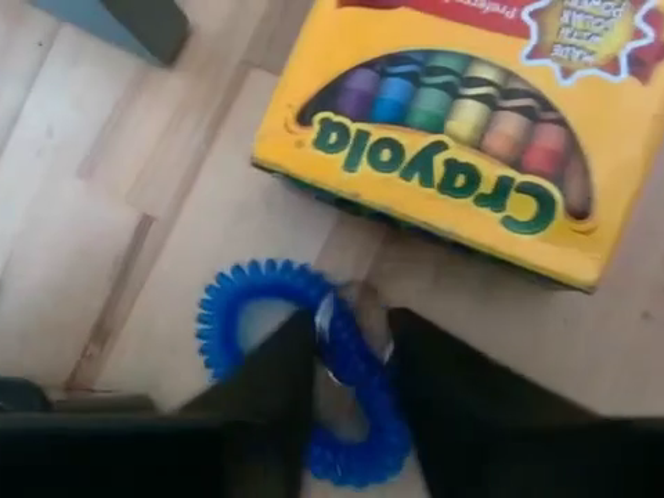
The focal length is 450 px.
Input: is the spot at pixel x=446, y=340 behind the spot at pixel x=188, y=287 depth-wise
Options: Yes | No
Output: No
Input: How far off is the spot at pixel x=188, y=287 from the spot at pixel x=25, y=372?
Options: 6.2 centimetres | 11.1 centimetres | 19.8 centimetres
Output: 6.2 centimetres
Input: I want to know how far the spot at pixel x=145, y=451 is from the camera.
Options: 1.6 centimetres | 3.5 centimetres
Output: 3.5 centimetres
